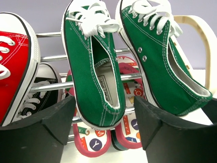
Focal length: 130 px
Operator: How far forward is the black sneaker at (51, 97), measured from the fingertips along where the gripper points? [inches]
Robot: about 3.9in
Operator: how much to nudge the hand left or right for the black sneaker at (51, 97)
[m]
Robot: left 0.137m
